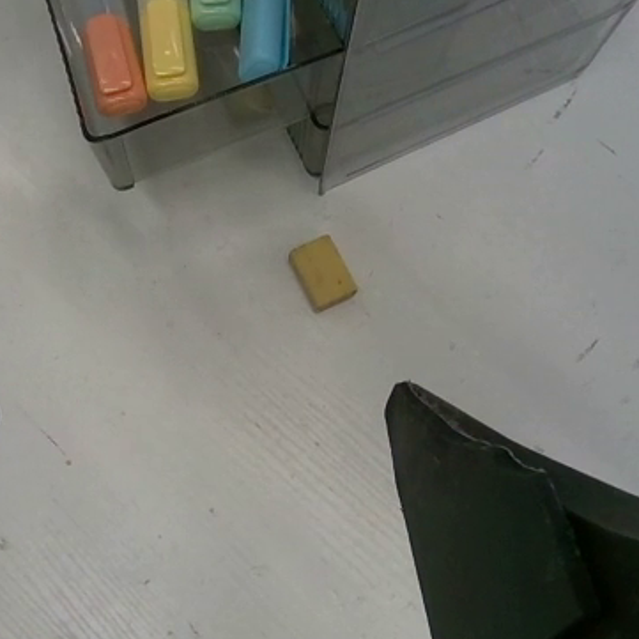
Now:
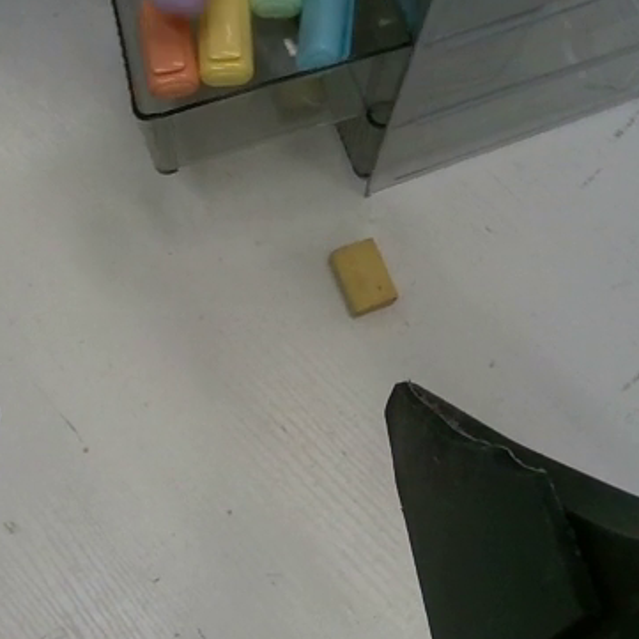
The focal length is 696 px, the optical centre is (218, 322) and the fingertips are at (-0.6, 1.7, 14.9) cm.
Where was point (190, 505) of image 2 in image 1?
[173, 507]
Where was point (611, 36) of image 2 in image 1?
[544, 22]
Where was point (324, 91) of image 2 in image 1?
[271, 97]
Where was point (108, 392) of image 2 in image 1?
[86, 404]
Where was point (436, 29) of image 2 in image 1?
[365, 34]
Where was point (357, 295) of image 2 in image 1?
[318, 291]
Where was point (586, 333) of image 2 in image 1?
[540, 309]
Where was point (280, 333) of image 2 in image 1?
[247, 334]
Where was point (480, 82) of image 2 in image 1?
[416, 78]
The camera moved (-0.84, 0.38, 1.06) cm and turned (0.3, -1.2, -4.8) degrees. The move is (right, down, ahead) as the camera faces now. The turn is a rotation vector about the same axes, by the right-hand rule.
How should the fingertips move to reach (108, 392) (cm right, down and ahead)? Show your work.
Same point in image 1: (86, 404)
Lens distortion: small
With the camera's turn undone = (86, 404) rotated by (-0.3, 1.2, 4.8) degrees = (94, 397)
Disparity in x = 94 - 108 = -14 px
Pixels from centre = 94 - 218 = -124 px
Depth = (focal length * move right - pixels from centre * move ahead) / disparity = (696 * (-0.84) - (-124) * 1.06) / (-14) = (-584.64 - (-131.44)) / (-14) = -453.2 / (-14) = 32.4 cm
Right of the camera = (x - centre x) * depth / focal length = (108 - 218) * 32.4 / 696 = -5.1 cm
Down from the camera = (y - centre y) * depth / focal length = (392 - 322) * 32.4 / 696 = 3.3 cm
From the fingertips = (right, down, depth) - fingertips = (-5.1, 3.3, 32.4) - (-0.6, 1.7, 14.9) = (-4.5, 1.6, 17.5) cm
Between the fingers? no
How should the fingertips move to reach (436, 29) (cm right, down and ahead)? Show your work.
Same point in image 1: (365, 34)
Lens distortion: small
With the camera's turn undone = (365, 34) rotated by (-0.3, 1.2, 4.8) degrees = (404, 51)
Disparity in x = 404 - 436 = -32 px
Pixels from centre = 404 - 218 = 186 px
Depth = (focal length * move right - pixels from centre * move ahead) / disparity = (696 * (-0.84) - 186 * 1.06) / (-32) = (-584.64 - 197.16) / (-32) = -781.8 / (-32) = 24.4 cm
Right of the camera = (x - centre x) * depth / focal length = (436 - 218) * 24.4 / 696 = 7.6 cm
Down from the camera = (y - centre y) * depth / focal length = (29 - 322) * 24.4 / 696 = -10.3 cm
From the fingertips = (right, down, depth) - fingertips = (7.6, -10.3, 24.4) - (-0.6, 1.7, 14.9) = (8.2, -12.0, 9.5) cm
Between the fingers? no
